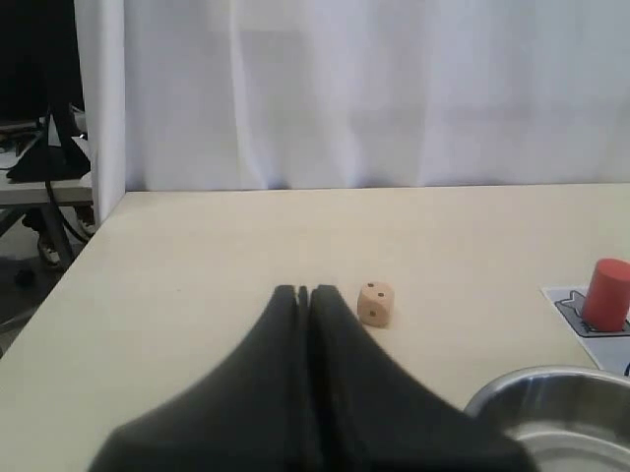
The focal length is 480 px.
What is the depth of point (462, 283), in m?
0.49
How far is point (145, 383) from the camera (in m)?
0.38
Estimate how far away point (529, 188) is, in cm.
68.6
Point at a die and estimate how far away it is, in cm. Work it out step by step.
Position in the image: (375, 304)
Edge pixels: (372, 325), (378, 282)
Apparent size = sqrt((378 - 372)**2 + (325 - 282)**2) = 43 px
True size ~ 3.8 cm
Depth = focal length * true size / apparent size = 480 * 3.8 / 43 = 42.4 cm
